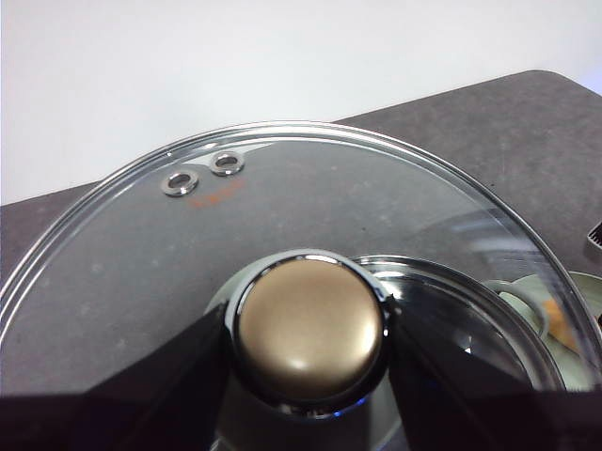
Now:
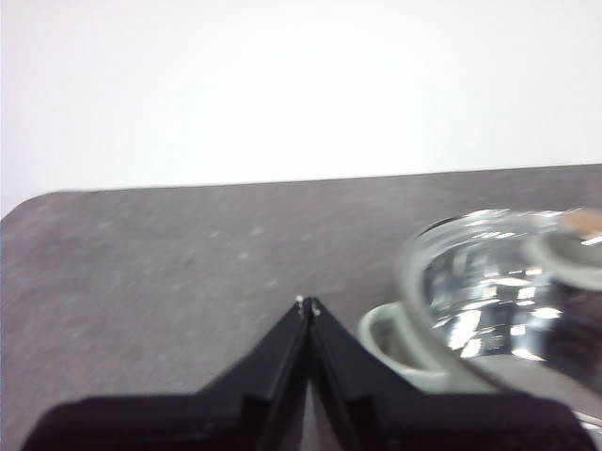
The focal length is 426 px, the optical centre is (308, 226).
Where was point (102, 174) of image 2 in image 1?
out of view
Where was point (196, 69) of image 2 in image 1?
out of view
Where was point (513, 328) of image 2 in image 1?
hidden
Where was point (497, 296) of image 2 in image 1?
hidden
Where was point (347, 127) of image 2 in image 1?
[181, 111]
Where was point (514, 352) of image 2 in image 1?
hidden
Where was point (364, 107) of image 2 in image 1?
[195, 87]
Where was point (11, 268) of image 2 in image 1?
out of view
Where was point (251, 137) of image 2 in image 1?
[66, 142]
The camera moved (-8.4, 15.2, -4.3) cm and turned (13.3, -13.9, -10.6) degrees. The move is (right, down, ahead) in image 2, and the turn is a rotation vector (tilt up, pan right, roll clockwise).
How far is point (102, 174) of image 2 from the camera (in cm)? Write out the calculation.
In image 1: out of view, so can't triangulate
Depth ≈ 81.3 cm
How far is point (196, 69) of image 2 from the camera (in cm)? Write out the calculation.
In image 1: out of view, so can't triangulate
Depth ≈ 73.9 cm
